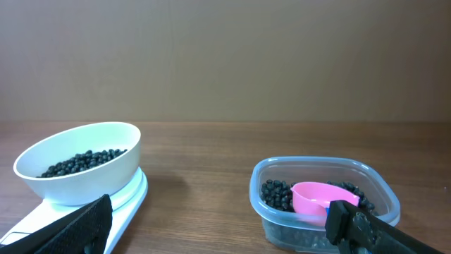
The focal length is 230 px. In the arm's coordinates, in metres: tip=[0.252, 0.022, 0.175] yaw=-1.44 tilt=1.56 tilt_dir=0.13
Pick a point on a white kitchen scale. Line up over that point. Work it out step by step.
White kitchen scale: pixel (127, 198)
Spot straight below the gripper: below the picture
Offset right in the picture ~ -0.149 m
Offset up in the picture ~ 0.187 m
Picture right, in the arm's axes = (cos(yaw), sin(yaw)) = (cos(-1.44), sin(-1.44)) = (0.130, -0.991)
Picture up, in the arm's axes = (-sin(yaw), cos(yaw)) = (0.991, 0.130)
Move = offset right * picture right + offset up * picture up = -0.149 * (0.130, -0.991) + 0.187 * (0.991, 0.130) = (0.166, 0.172) m
New position = tip + move = (0.252, 0.022) + (0.166, 0.172) = (0.418, 0.194) m
Length of the move = sqrt(0.166**2 + 0.172**2) = 0.239 m
Lined up before the move (within 0.02 m)? 0.239 >= 0.02, so no
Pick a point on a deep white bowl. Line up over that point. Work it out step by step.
Deep white bowl: pixel (75, 189)
Spot straight below the gripper: below the picture
Offset right in the picture ~ -0.193 m
Offset up in the picture ~ 0.154 m
Picture right, in the arm's axes = (cos(yaw), sin(yaw)) = (cos(-1.44), sin(-1.44)) = (0.130, -0.991)
Picture up, in the arm's axes = (-sin(yaw), cos(yaw)) = (0.991, 0.130)
Move = offset right * picture right + offset up * picture up = -0.193 * (0.130, -0.991) + 0.154 * (0.991, 0.130) = (0.128, 0.211) m
New position = tip + move = (0.252, 0.022) + (0.128, 0.211) = (0.380, 0.233) m
Length of the move = sqrt(0.128**2 + 0.211**2) = 0.247 m
Lined up before the move (within 0.02 m)? 0.247 >= 0.02, so no
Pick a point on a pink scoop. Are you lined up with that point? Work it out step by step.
Pink scoop: pixel (313, 194)
Spot straight below the gripper: below the picture
Offset right in the picture ~ 0.111 m
Offset up in the picture ~ 0.163 m
Picture right, in the arm's axes = (cos(yaw), sin(yaw)) = (cos(-1.44), sin(-1.44)) = (0.130, -0.991)
Picture up, in the arm's axes = (-sin(yaw), cos(yaw)) = (0.991, 0.130)
Move = offset right * picture right + offset up * picture up = 0.111 * (0.130, -0.991) + 0.163 * (0.991, 0.130) = (0.176, -0.089) m
New position = tip + move = (0.252, 0.022) + (0.176, -0.089) = (0.428, -0.067) m
Length of the move = sqrt(0.176**2 + (-0.089)**2) = 0.197 m
Lined up (within 0.02 m)? 0.197 >= 0.02, so no
